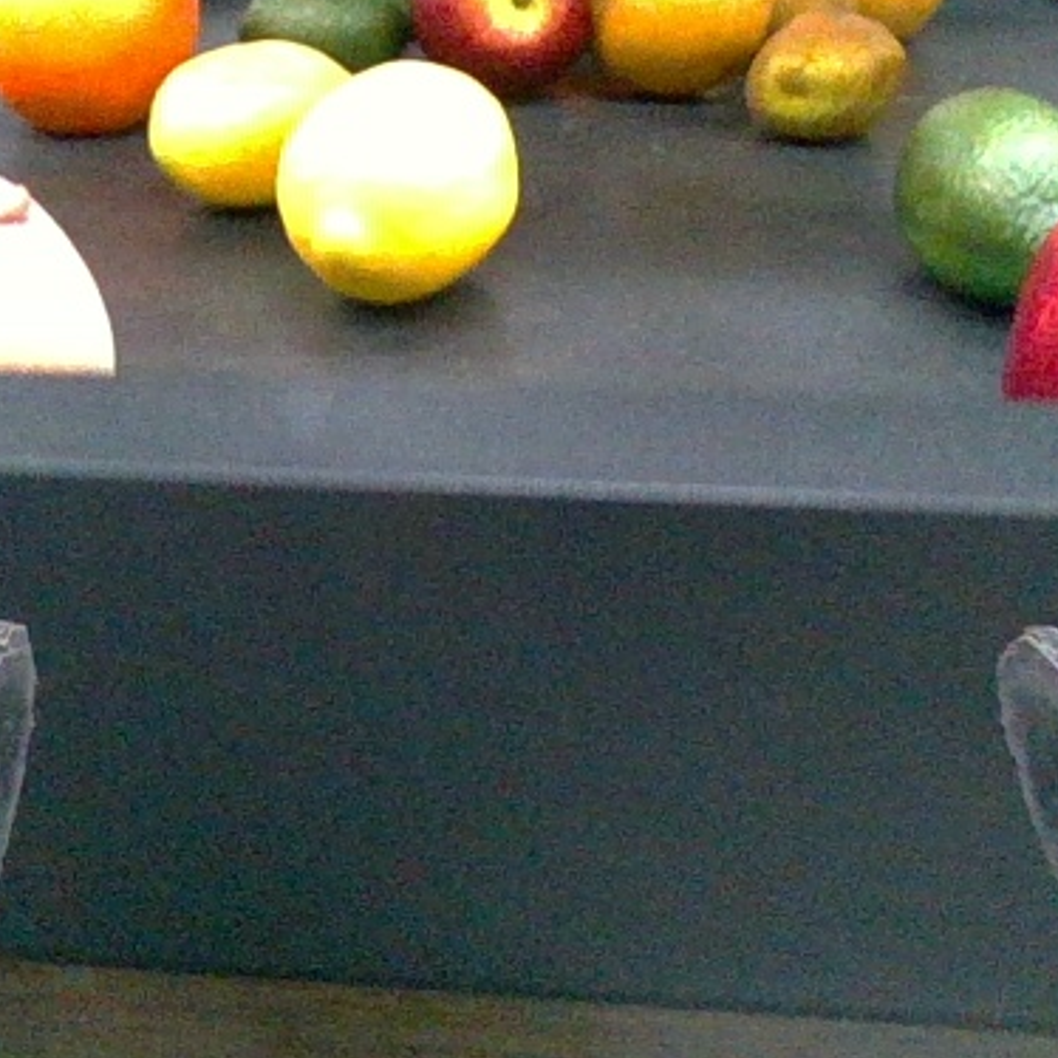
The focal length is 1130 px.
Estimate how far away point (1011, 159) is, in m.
0.33
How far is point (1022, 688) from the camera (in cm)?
10.0
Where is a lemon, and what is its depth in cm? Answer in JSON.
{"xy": [397, 173], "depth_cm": 32.2}
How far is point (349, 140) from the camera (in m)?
0.33
